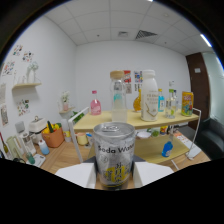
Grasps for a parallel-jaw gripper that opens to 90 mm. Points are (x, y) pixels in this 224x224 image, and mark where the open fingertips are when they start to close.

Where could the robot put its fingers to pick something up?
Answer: [[163, 141], [175, 142]]

